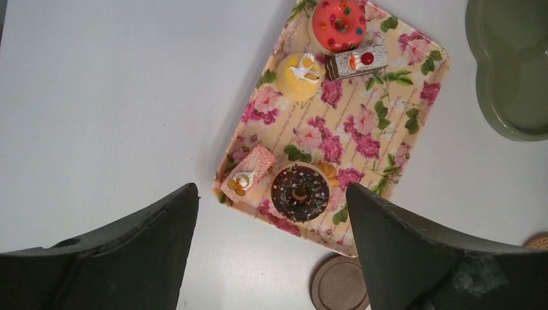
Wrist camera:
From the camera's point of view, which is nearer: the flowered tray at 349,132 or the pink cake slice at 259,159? The pink cake slice is closer.
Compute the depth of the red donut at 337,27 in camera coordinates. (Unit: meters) I'd estimate 0.313m.
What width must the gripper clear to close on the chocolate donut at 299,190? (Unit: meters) Something like 0.064m.
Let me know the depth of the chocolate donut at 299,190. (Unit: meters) Looks like 0.307m.
